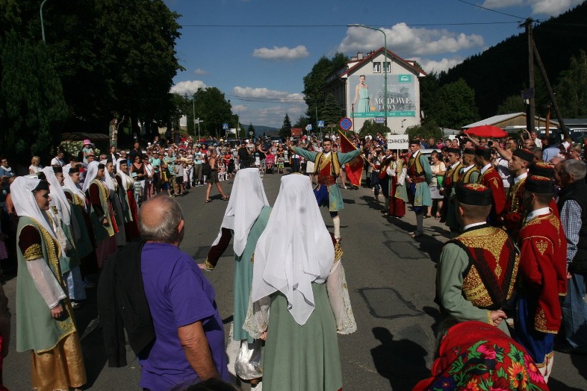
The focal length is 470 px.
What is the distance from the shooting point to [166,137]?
60.0 m

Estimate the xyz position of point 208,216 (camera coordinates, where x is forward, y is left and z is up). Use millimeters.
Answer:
(14414, 2573, -624)

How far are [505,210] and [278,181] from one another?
18670 mm

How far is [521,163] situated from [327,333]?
3.84 m

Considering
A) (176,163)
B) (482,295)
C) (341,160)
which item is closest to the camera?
(482,295)

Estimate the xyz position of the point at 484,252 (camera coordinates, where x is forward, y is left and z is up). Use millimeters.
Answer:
(2914, -1176, -352)

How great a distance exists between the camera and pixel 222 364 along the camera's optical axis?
2.71 metres

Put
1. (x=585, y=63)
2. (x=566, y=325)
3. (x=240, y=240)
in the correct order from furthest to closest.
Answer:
1. (x=585, y=63)
2. (x=566, y=325)
3. (x=240, y=240)

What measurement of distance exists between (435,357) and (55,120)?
2283 cm

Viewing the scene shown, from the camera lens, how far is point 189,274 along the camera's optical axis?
2.50 m

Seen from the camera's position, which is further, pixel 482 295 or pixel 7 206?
pixel 7 206

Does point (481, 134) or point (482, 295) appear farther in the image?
point (481, 134)

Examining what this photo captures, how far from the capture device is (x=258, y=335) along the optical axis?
3.30 metres

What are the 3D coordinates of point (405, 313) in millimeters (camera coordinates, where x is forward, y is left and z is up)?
(6129, -1456, -1533)

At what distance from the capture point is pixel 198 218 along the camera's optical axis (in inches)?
554

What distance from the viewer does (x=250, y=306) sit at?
3.35 meters

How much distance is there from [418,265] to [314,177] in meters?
3.93

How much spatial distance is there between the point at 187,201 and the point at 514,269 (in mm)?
16513

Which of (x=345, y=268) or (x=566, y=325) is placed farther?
(x=345, y=268)

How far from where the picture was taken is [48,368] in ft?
13.9

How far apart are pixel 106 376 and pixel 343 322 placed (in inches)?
109

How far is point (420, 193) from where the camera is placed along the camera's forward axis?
428 inches

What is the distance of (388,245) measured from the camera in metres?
9.99
